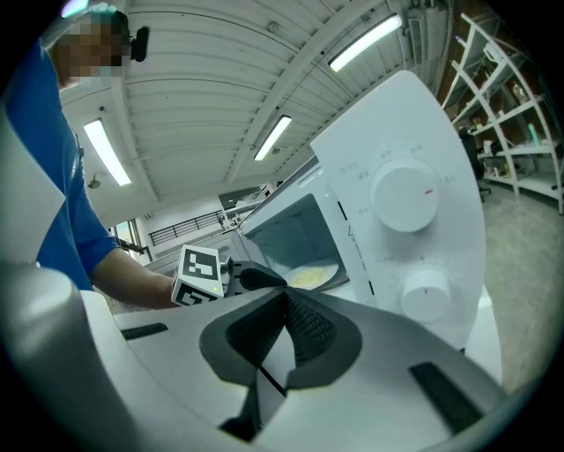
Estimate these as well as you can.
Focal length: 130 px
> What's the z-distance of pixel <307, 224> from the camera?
52.6 centimeters
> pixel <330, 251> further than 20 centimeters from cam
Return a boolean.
true
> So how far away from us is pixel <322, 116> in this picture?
244.4 centimeters
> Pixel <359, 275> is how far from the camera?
15.0 centimeters
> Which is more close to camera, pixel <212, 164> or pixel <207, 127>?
pixel <207, 127>
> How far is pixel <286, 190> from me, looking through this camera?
19.2 centimeters
